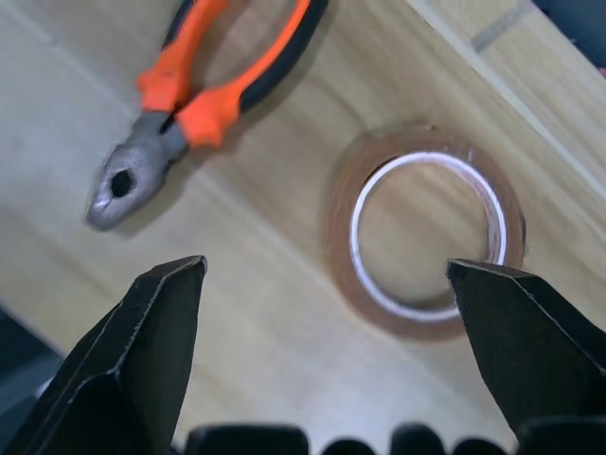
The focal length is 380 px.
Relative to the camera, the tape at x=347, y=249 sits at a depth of 18 cm.
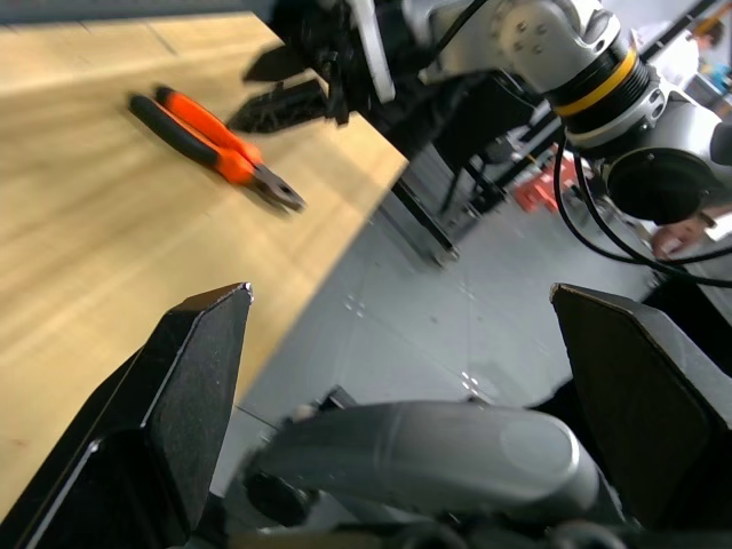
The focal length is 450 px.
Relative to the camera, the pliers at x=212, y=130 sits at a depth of 38 cm.
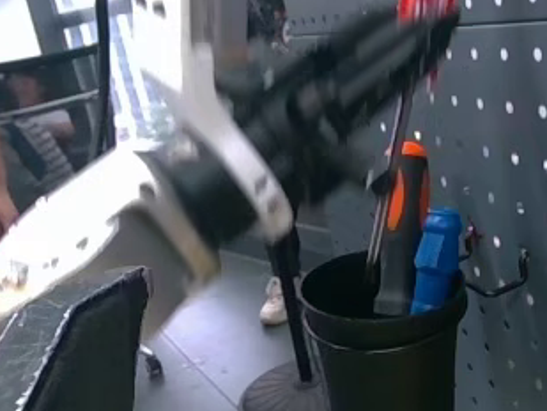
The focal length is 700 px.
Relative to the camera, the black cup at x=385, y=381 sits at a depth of 33 cm.
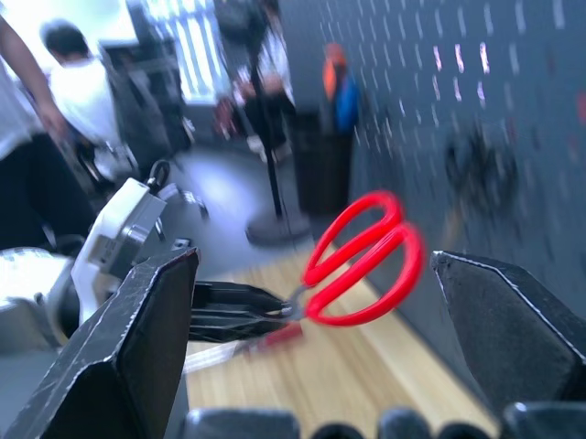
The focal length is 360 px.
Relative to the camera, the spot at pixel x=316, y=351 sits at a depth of 43 cm.
